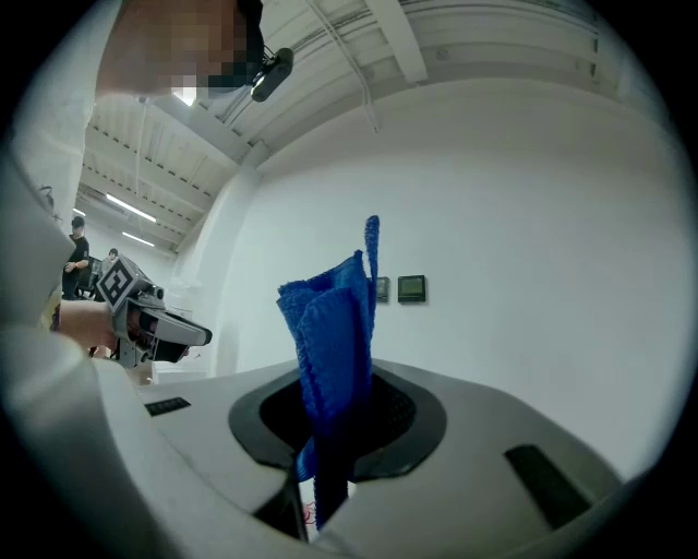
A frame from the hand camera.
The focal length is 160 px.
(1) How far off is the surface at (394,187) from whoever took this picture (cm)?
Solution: 65.5 centimetres.
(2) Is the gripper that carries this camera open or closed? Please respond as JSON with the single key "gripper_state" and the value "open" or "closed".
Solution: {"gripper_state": "closed"}
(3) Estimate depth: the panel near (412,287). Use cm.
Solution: 49.4 centimetres.
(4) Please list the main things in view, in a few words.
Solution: Blue cloth, grippers, people, white wall, small wall-mounted panels, ceiling lights
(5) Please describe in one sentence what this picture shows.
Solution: A fisheye view from a gripper shows a folded blue cloth held upright in front of a white wall, with another gripper-like device and people to the left.
